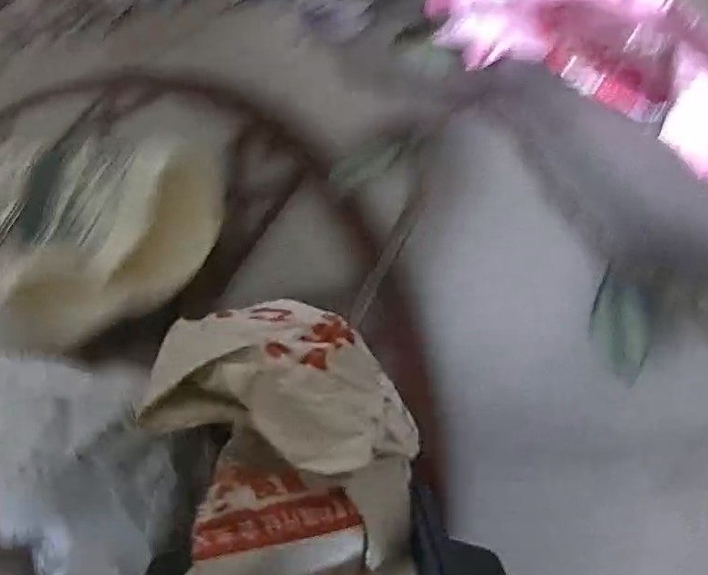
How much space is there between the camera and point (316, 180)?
0.19 m

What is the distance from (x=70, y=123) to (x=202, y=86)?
0.07 metres

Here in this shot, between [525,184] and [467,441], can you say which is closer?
[467,441]

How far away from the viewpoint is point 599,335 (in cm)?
14.4

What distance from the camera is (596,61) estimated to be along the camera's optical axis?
6.49 inches

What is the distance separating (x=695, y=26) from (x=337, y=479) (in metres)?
0.17

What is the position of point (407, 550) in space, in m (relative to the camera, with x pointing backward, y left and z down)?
(-0.095, -0.010, 0.047)

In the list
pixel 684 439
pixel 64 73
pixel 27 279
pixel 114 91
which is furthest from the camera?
pixel 64 73

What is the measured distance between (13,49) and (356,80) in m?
0.28

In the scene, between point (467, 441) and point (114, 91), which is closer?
point (467, 441)

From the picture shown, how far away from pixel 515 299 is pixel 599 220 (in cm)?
3.8

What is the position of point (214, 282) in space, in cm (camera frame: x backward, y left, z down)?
(-17.9, 4.5, -0.2)

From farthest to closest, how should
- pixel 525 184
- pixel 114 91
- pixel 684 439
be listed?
pixel 114 91 → pixel 525 184 → pixel 684 439

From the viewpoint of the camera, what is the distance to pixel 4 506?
0.351 feet

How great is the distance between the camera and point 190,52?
250 millimetres

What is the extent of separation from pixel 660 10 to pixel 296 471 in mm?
174

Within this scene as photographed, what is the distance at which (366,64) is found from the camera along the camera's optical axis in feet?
0.71

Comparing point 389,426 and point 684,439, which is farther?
point 684,439

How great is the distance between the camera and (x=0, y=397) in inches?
4.51

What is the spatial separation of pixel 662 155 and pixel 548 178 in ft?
0.14

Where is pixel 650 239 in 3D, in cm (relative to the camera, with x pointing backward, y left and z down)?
(-15.4, -8.9, -1.7)

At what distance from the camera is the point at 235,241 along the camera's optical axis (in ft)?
0.61

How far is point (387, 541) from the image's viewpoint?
9.3 cm
